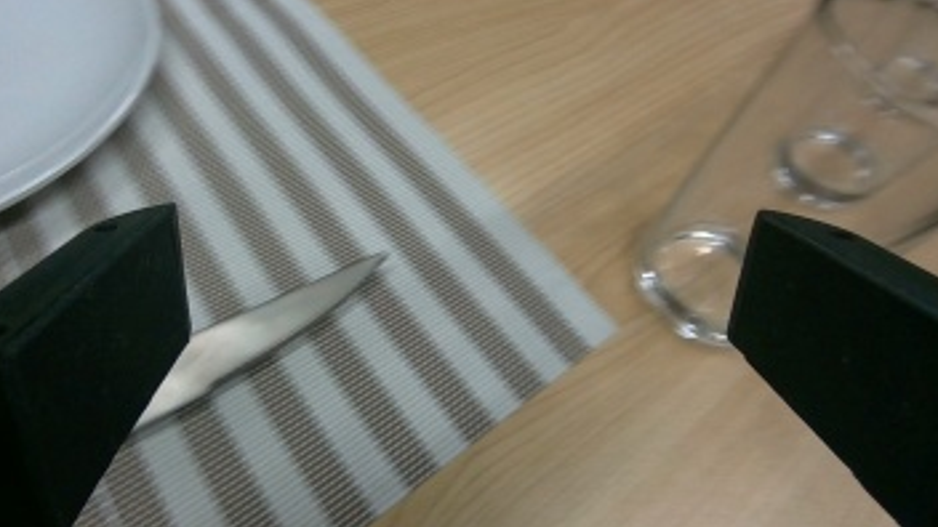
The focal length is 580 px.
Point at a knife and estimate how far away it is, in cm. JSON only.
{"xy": [233, 342], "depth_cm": 18.0}
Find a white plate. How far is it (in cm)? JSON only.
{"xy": [3, 30], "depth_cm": 24.9}
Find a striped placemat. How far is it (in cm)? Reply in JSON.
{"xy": [273, 137], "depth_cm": 24.0}
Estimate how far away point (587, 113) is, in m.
0.276
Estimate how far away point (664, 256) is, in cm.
20.2
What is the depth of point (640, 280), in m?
0.217
